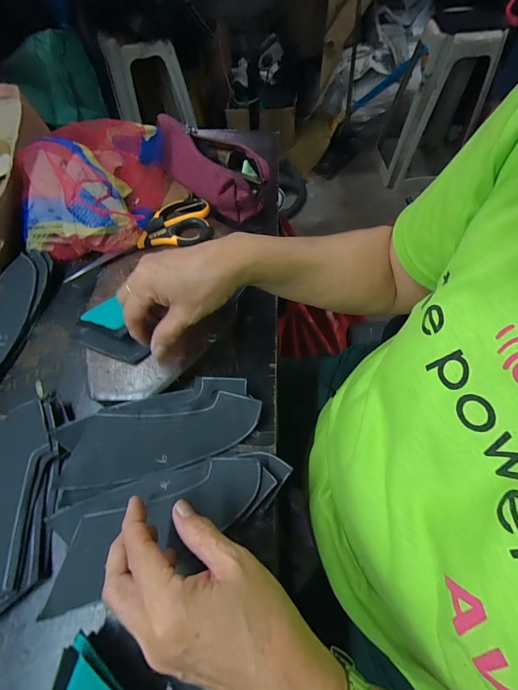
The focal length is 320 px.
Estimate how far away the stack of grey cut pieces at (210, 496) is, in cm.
27.6
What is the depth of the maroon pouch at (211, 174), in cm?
46.8
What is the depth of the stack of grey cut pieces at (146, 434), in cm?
30.9
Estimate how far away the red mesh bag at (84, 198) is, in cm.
46.1
